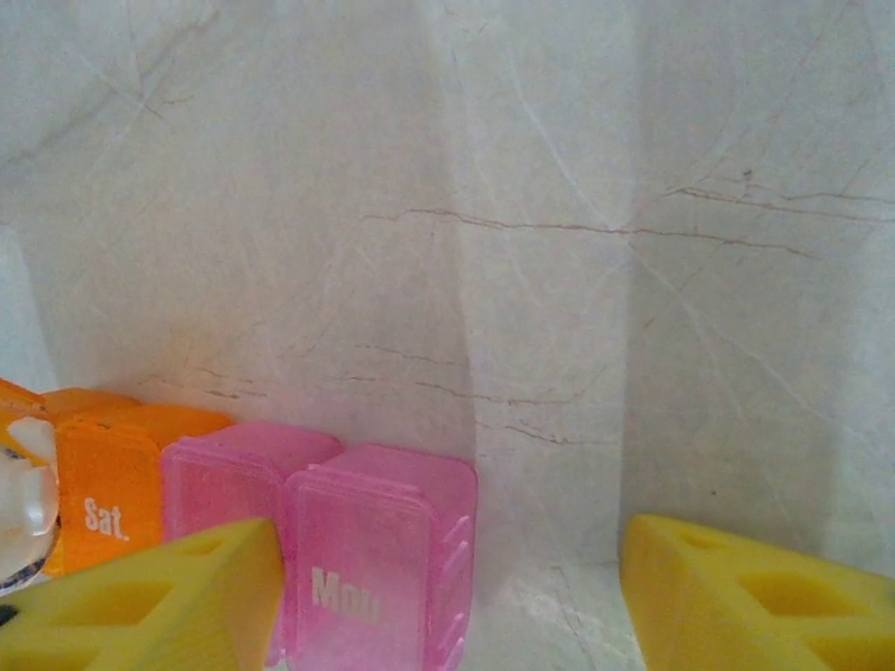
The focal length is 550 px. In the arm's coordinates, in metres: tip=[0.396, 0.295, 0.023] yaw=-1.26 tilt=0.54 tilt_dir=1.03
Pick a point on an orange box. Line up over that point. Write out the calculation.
Orange box: at (105, 489)
Where the gripper would land: (449, 544)
Gap right in the picture ≈ -0.068 m
Gap up in the picture ≈ 0.005 m
Picture right, in the arm's axes = (cos(yaw), sin(yaw)) = (cos(-1.26), sin(-1.26)) = (0.306, -0.952)
Picture up, in the arm's axes = (-sin(yaw), cos(yaw)) = (0.952, 0.306)
Move = gap right × picture right + gap up × picture up = -0.068 × (0.306, -0.952) + 0.005 × (0.952, 0.306) = (-0.016, 0.066) m
New position = tip + move = (0.396, 0.295) + (-0.016, 0.066) = (0.380, 0.361) m
Distance to move = √((-0.016)² + 0.066²) = 0.068 m
Lined up before moving (within 0.02 m)? 0.068 ≥ 0.02, so no
